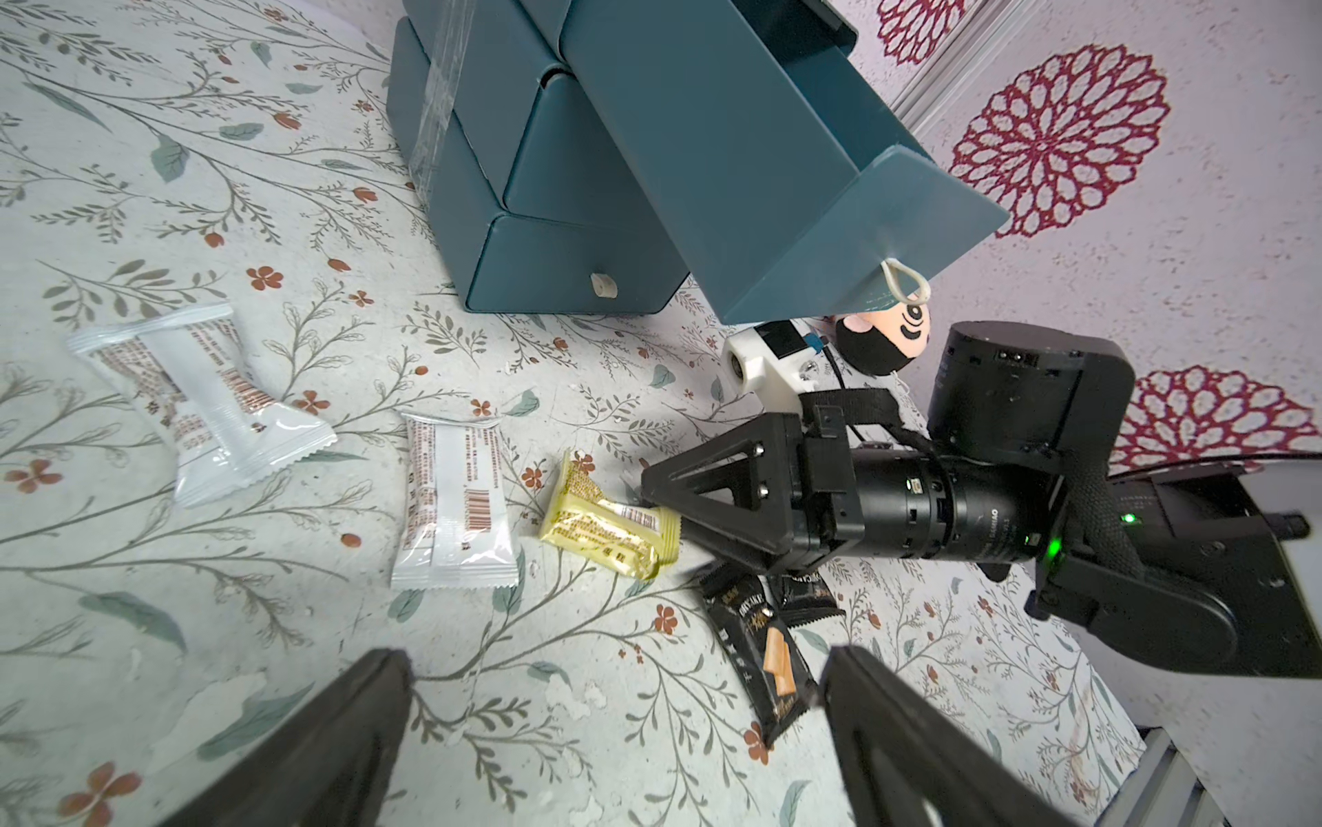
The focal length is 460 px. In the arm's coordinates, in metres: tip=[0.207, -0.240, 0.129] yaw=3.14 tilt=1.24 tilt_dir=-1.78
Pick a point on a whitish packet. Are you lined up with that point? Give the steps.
Whitish packet: pixel (172, 360)
Where the gripper would land if it went straight down: (463, 749)
Offset right in the image ≈ -0.145 m
Offset up in the image ≈ 0.111 m
Image right, in the arm's axes = (cos(yaw), sin(yaw)) = (cos(3.14), sin(3.14)) = (-1.000, 0.002)
Image up, in the arm's axes = (-sin(yaw), cos(yaw)) = (-0.002, -1.000)
Move = offset right × image right + offset up × image up = -0.145 × (-1.000, 0.002) + 0.111 × (-0.002, -1.000) = (0.145, -0.111) m
Goal = tip + move = (0.207, -0.240) + (0.145, -0.111) = (0.352, -0.351) m
Length of the move = √(0.145² + (-0.111)²) = 0.183 m
Lined up (within 0.02 m)? 0.183 ≥ 0.02, so no
